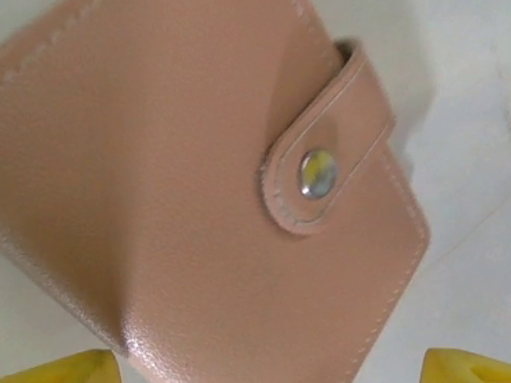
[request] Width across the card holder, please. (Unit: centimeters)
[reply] To grasp the card holder, the gripper must open about 7.6 cm.
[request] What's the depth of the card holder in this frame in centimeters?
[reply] From the lens, the card holder is about 9.1 cm away.
